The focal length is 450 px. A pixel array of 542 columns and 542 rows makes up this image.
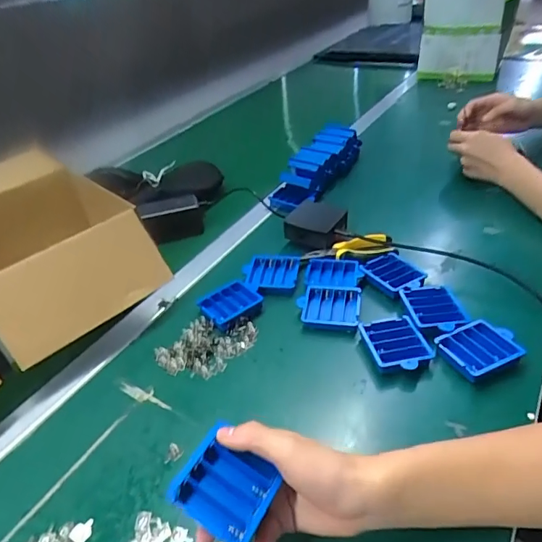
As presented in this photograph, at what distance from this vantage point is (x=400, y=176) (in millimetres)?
1176

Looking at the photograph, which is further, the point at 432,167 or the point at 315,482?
the point at 432,167

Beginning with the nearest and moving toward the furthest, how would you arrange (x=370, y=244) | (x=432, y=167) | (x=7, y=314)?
1. (x=7, y=314)
2. (x=370, y=244)
3. (x=432, y=167)

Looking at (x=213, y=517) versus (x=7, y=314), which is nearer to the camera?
(x=213, y=517)

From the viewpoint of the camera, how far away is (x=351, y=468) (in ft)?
1.083

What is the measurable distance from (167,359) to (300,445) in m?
0.253

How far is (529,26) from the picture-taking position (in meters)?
1.627

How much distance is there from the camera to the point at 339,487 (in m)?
0.323

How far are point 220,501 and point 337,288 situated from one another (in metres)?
0.326

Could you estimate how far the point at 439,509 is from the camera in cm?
33.3

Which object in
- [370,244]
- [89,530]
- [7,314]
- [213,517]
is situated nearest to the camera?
[213,517]

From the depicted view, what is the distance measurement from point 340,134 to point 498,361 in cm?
56.5

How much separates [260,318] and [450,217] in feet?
1.305

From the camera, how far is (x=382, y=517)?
32.6 centimetres

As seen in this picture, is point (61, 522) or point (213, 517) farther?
point (61, 522)

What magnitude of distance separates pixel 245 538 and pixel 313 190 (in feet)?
1.995

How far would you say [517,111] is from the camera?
81.1 cm

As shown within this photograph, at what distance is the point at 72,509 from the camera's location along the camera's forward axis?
411 millimetres

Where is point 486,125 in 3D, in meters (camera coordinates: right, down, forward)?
(0.384, -0.259, 0.796)

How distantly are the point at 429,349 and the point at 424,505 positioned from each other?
0.202 metres

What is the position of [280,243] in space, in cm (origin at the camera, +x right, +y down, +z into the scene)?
(1.5, -4.2, 69.5)

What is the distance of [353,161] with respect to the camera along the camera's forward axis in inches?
34.71

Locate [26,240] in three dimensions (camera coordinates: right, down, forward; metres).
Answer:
(-0.371, -0.046, 0.679)
